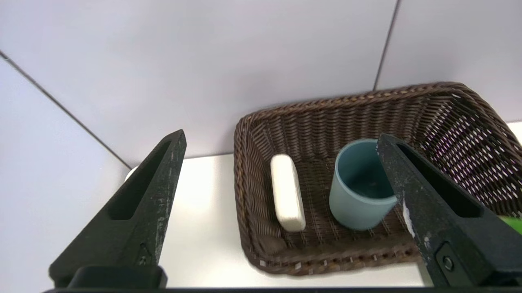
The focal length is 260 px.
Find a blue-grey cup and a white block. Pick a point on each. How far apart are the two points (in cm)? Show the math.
Blue-grey cup: at (361, 208), depth ~ 26.3 cm
White block: at (287, 193), depth ~ 30.4 cm
Difference in the image plane ~ 7.1 cm
Depth difference = 30.4 - 26.3 = 4.1 cm
Straight-line distance = sqrt(difference in the image plane**2 + depth difference**2) = sqrt(7.1**2 + 4.1**2) = 8.2 cm
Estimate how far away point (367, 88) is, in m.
0.329
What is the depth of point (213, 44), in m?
0.270
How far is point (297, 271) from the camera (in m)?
0.239
